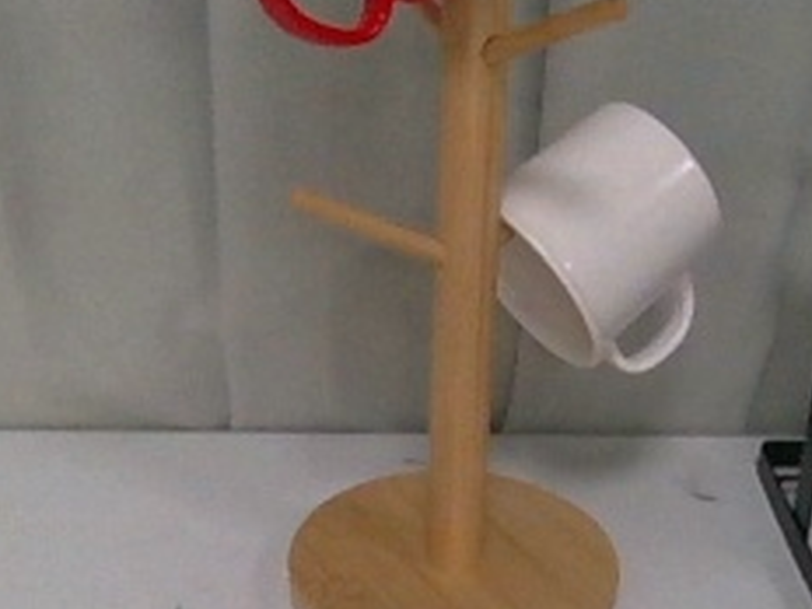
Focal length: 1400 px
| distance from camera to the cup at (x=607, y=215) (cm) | 46.5 |
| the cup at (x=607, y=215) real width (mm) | 70 |
